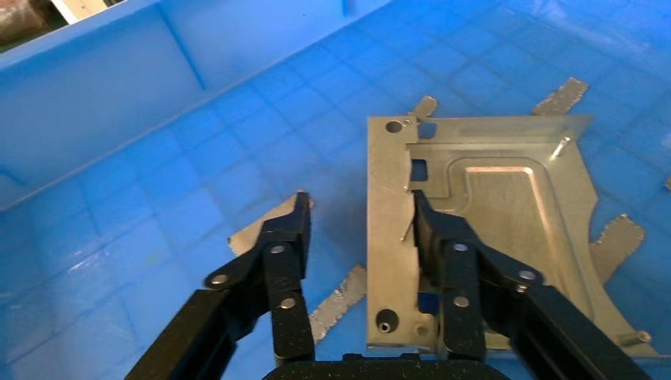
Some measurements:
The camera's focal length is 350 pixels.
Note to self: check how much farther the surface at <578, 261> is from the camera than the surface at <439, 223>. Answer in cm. 2.9
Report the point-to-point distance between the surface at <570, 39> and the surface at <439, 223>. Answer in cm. 21.4
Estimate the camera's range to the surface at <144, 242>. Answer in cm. 19.7
